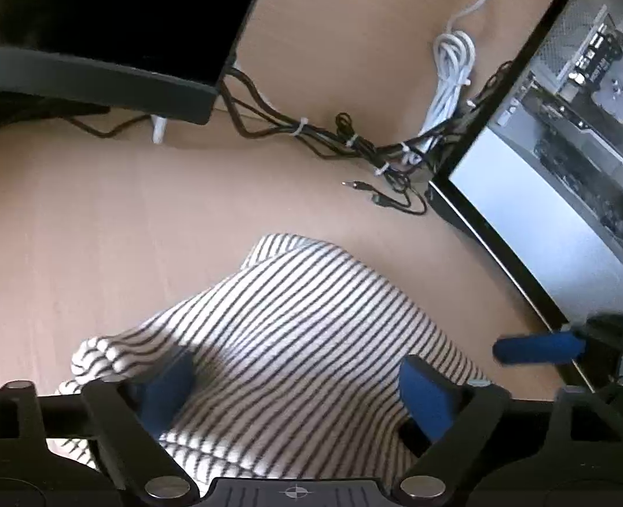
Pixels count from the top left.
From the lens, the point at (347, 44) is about 17.1 inches away.
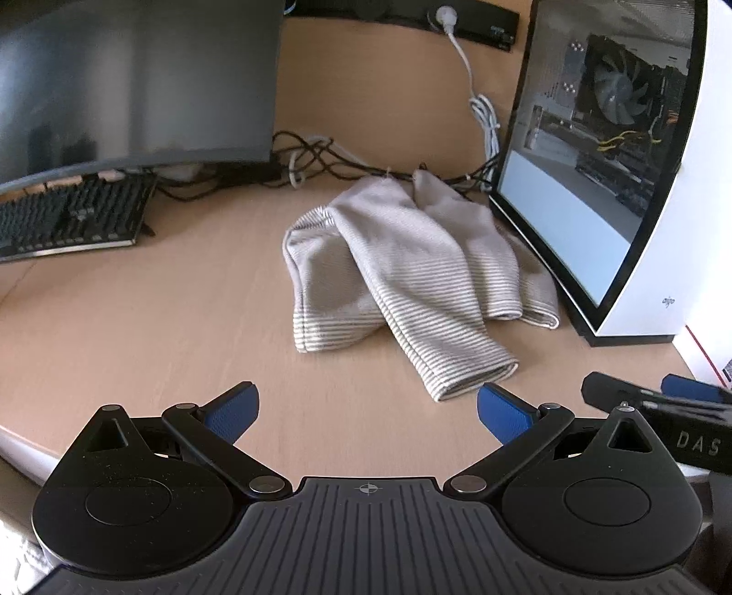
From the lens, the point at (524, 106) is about 18.7 inches away.
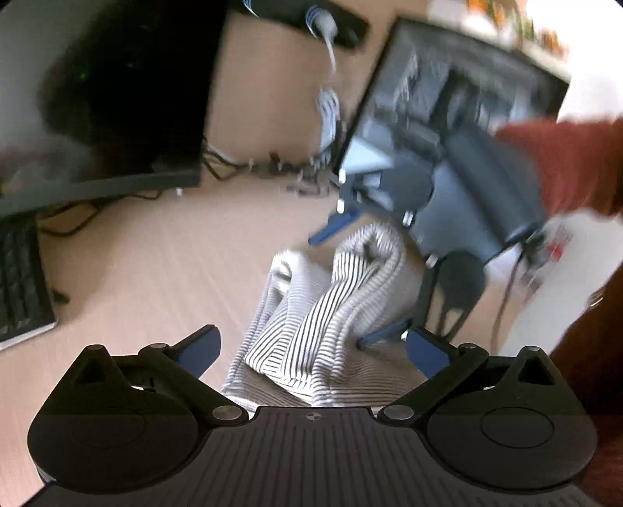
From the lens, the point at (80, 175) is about 8.4 inches away.
